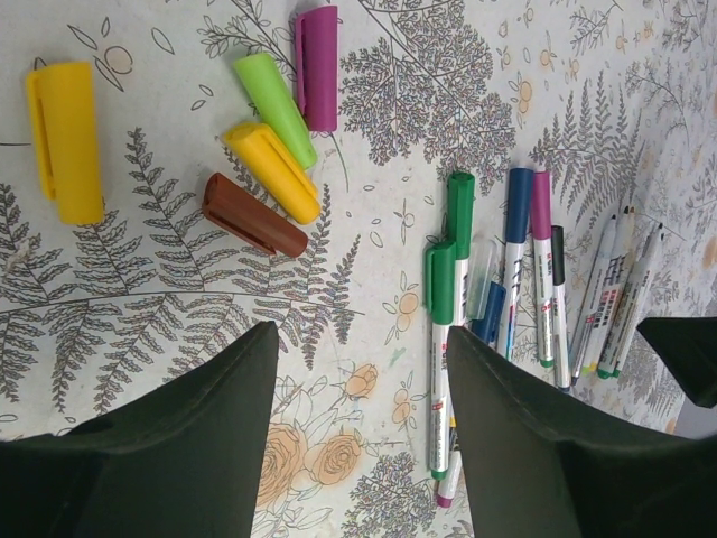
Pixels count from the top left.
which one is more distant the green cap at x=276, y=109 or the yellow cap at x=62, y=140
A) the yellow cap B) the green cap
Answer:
B
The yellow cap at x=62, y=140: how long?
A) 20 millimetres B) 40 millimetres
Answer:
B
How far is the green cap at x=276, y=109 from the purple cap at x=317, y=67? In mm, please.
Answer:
23 millimetres
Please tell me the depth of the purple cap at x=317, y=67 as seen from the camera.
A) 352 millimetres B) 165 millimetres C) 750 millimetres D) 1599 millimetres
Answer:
B
